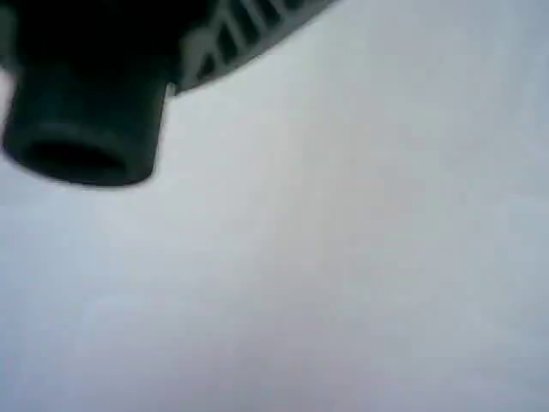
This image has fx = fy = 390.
What's the camera's distance to the spot at 358,239? A rough figure will do.
31 centimeters.
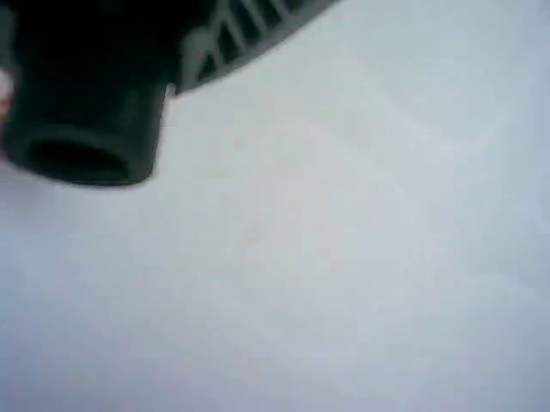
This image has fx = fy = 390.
What's the camera's distance to the spot at 21,195? A rough figure will do.
25 centimeters.
